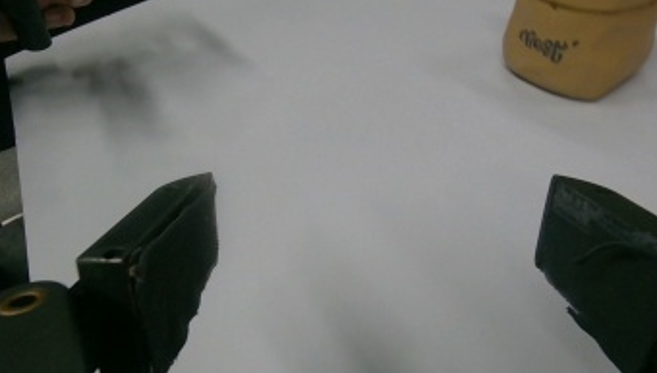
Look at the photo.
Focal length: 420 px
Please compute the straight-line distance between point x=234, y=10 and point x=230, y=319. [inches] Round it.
My estimate is 15 inches.
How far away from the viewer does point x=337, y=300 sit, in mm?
Close to 197 millimetres.
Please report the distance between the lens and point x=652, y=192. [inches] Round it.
I'd estimate 8 inches.
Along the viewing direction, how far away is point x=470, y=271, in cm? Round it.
19 centimetres, roughly.
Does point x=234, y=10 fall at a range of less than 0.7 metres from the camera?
yes
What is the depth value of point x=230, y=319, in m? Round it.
Maybe 0.20 metres.
